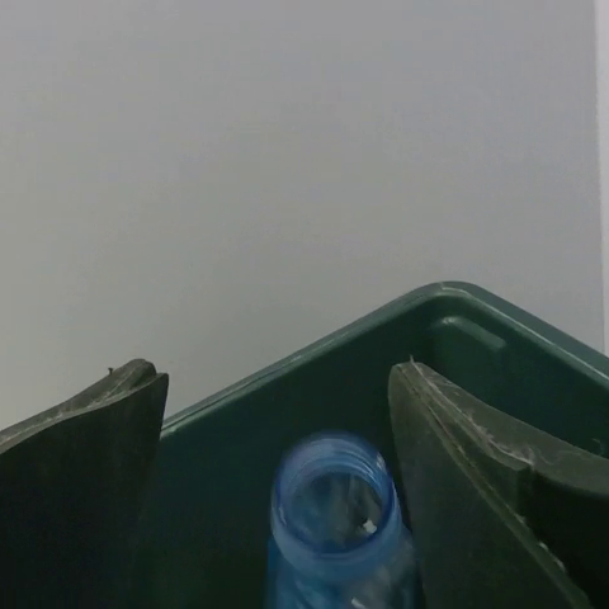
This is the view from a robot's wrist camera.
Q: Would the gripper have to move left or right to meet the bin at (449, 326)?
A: right
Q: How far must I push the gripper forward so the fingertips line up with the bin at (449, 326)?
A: 8 cm
